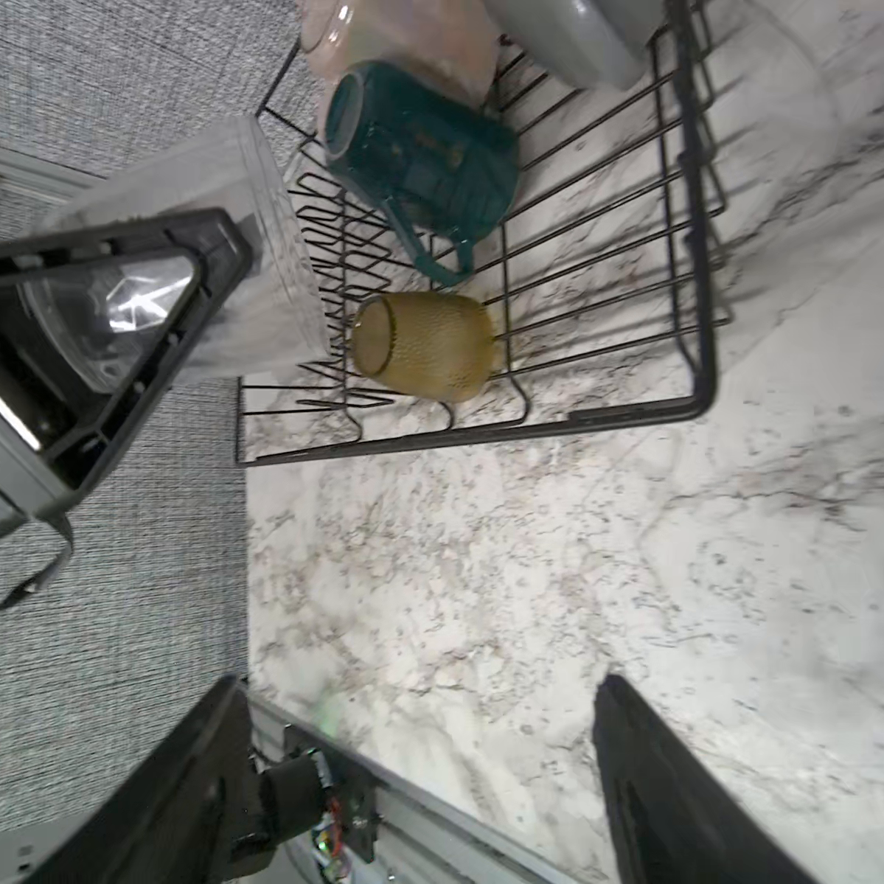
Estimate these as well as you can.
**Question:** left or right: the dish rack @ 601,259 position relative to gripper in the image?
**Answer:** Right.

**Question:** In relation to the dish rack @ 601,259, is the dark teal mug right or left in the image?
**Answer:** Left.

